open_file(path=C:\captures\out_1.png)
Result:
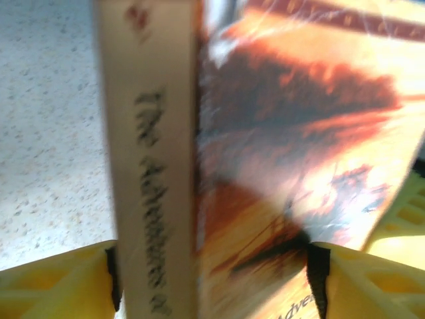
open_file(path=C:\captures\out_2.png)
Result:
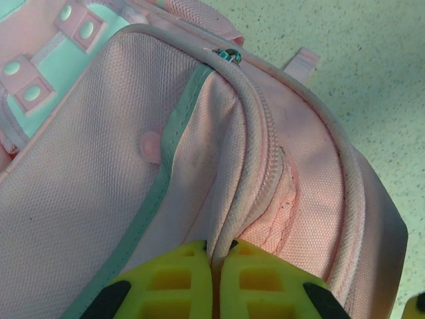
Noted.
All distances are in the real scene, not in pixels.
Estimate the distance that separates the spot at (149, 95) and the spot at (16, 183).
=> 8.7cm
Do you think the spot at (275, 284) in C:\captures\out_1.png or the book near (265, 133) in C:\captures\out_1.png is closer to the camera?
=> The book near (265, 133) in C:\captures\out_1.png
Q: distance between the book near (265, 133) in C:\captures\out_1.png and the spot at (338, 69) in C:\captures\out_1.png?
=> 2.8cm
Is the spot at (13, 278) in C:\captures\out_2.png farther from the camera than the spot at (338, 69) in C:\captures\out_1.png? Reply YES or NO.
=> YES
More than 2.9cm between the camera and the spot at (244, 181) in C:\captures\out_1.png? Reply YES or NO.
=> YES
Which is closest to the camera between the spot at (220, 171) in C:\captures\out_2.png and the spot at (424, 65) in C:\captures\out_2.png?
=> The spot at (220, 171) in C:\captures\out_2.png
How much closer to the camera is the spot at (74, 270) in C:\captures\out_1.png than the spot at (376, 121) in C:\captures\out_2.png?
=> 23.0cm
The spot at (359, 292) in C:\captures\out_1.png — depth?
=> 6.1cm
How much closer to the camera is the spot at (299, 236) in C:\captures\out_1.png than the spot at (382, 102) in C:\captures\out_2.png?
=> 22.0cm
